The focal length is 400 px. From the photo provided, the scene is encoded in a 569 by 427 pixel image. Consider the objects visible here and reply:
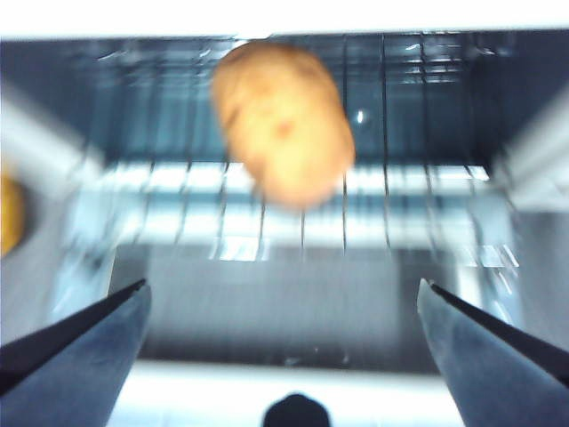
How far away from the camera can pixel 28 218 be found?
31.4 centimetres

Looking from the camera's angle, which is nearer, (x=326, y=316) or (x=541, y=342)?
(x=541, y=342)

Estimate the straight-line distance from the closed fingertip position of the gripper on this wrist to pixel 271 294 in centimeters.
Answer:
16.0

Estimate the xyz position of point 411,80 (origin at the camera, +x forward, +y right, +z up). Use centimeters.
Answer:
(27.1, 8.1, 8.9)

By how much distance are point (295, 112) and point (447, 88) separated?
141 mm

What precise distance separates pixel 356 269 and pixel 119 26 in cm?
21.8

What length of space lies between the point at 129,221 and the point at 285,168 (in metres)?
0.175

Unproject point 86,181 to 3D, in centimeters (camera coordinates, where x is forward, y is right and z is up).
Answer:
(25.5, -13.0, 1.9)

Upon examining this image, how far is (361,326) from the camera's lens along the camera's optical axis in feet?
0.922

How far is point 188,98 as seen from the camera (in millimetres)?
278

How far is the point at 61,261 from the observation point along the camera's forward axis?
305 millimetres

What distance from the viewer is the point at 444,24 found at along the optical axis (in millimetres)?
113

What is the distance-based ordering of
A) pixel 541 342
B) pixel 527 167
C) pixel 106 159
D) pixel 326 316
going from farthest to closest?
1. pixel 326 316
2. pixel 106 159
3. pixel 527 167
4. pixel 541 342

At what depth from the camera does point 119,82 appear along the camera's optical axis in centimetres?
27.1

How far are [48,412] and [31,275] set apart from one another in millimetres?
292

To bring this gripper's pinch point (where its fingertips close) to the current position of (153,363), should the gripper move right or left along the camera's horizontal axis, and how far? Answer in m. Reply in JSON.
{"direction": "left", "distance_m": 0.033}

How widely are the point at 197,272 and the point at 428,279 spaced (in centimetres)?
16.6

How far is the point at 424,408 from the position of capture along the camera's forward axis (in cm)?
10.0

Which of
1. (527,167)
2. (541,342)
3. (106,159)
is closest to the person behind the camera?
(541,342)

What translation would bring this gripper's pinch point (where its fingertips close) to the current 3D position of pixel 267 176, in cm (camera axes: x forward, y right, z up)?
(5.3, -1.1, 4.3)

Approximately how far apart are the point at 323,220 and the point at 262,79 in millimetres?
140

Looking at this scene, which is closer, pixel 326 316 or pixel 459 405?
pixel 459 405

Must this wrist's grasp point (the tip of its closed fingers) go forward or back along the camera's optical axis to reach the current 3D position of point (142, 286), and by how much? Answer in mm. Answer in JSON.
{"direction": "back", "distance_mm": 31}

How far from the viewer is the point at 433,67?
26.8 centimetres

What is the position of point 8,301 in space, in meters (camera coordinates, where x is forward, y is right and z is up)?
(0.301, -0.212, -0.067)

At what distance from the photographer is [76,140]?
23.3cm
